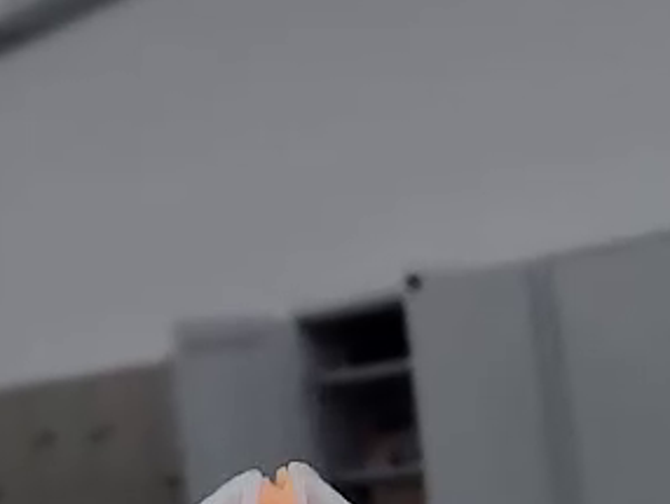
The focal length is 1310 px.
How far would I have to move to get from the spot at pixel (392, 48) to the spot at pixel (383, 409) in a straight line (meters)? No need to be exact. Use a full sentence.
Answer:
The Euclidean distance from the spot at pixel (392, 48) to the spot at pixel (383, 409) measures 1.35 m.
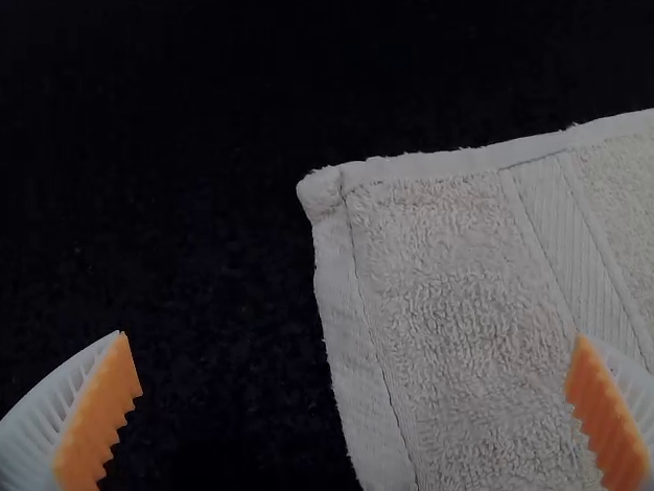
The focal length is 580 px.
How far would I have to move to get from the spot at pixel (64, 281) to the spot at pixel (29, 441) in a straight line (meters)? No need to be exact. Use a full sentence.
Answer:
The Euclidean distance from the spot at pixel (64, 281) to the spot at pixel (29, 441) measures 0.08 m.
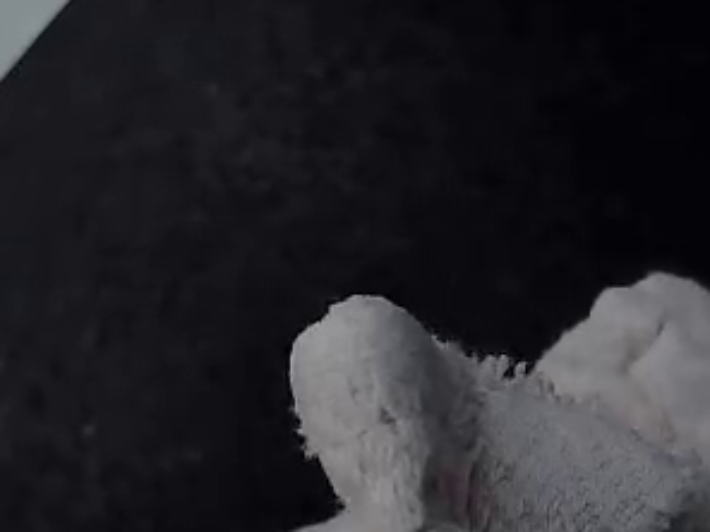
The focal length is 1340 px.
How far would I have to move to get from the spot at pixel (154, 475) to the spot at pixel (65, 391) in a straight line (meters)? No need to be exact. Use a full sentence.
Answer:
The Euclidean distance from the spot at pixel (154, 475) to the spot at pixel (65, 391) measures 0.05 m.
